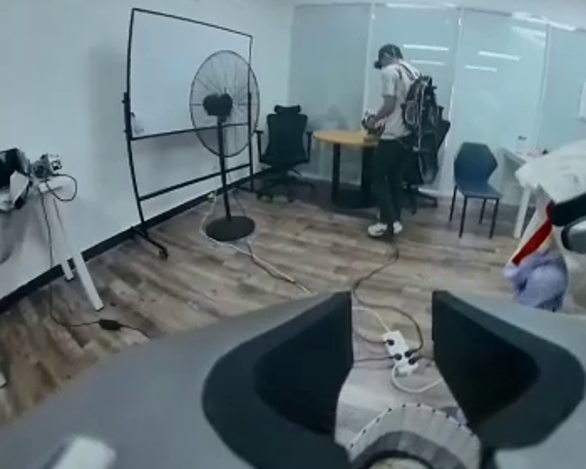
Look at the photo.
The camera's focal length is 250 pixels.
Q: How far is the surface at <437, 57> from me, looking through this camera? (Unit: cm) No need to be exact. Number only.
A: 204
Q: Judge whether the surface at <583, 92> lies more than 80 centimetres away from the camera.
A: Yes.
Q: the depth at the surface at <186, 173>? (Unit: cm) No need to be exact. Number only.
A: 257
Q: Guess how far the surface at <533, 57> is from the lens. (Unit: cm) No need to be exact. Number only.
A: 144
